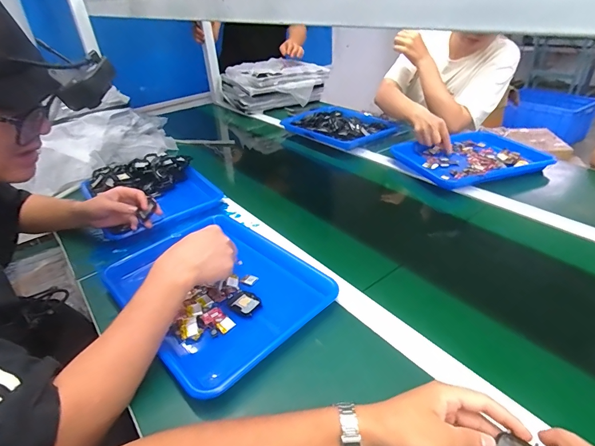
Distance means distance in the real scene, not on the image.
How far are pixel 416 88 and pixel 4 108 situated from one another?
3.514 ft

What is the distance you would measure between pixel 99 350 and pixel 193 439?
0.159 meters

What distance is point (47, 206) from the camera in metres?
0.697

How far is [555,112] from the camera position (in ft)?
7.484

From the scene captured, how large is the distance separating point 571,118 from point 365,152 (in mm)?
1996

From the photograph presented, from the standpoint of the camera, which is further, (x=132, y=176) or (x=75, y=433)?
(x=132, y=176)

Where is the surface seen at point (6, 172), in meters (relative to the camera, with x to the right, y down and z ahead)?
(-0.381, -0.066, 0.466)

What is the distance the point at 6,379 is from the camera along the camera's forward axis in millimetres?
367

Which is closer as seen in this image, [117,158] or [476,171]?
[476,171]

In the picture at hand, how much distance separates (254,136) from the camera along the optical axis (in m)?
1.430

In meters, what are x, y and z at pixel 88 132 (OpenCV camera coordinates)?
(-0.519, -0.225, 0.885)

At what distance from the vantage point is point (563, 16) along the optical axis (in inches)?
9.72

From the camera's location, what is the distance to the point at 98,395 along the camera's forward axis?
14.87 inches

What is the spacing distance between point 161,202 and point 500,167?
31.00 inches

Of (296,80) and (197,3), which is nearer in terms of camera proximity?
(197,3)

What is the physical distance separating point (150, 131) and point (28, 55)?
26.08 inches

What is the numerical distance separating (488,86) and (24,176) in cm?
111.9

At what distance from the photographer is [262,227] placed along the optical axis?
2.342 ft

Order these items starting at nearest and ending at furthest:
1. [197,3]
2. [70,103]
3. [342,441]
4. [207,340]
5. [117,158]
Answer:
[342,441]
[70,103]
[207,340]
[197,3]
[117,158]

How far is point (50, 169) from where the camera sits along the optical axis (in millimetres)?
867

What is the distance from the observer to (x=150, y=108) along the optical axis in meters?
1.934

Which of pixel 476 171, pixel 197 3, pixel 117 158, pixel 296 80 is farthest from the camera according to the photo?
pixel 296 80

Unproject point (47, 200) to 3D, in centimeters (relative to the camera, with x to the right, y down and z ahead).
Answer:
(-49.6, -4.4, 70.6)
